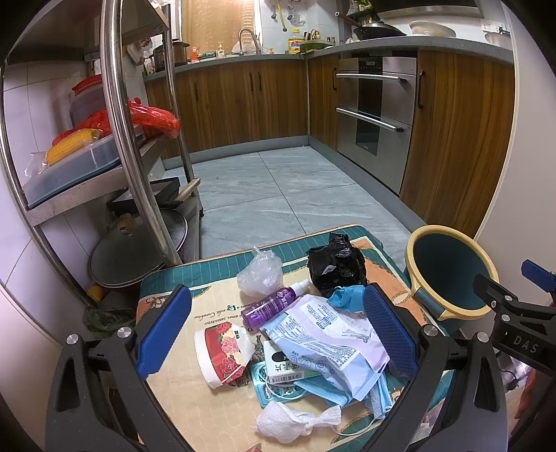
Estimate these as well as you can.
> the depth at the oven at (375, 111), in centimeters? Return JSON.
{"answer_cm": 78.9}
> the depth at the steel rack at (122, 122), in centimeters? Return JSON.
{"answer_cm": 22.7}
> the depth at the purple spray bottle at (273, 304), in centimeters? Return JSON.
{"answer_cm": 30.9}
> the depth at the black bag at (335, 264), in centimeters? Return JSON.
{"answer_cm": 31.3}
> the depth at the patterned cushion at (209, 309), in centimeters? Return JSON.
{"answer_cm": 33.2}
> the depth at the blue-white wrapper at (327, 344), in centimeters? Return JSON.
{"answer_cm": 22.0}
